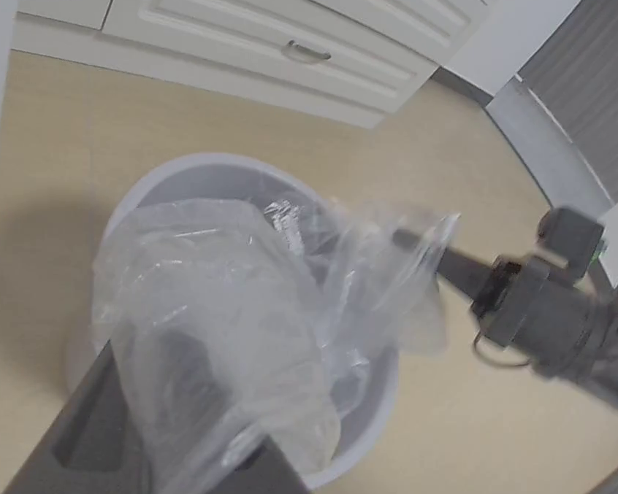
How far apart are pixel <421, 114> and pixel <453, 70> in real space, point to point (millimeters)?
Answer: about 708 millimeters
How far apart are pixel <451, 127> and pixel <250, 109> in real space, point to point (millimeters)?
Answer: about 1162 millimeters
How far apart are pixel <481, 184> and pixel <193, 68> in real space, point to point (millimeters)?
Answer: about 1219 millimeters
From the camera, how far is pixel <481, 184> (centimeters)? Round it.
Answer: about 148 centimeters
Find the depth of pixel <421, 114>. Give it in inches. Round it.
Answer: about 58 inches
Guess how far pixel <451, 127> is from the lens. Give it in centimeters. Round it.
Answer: about 164 centimeters
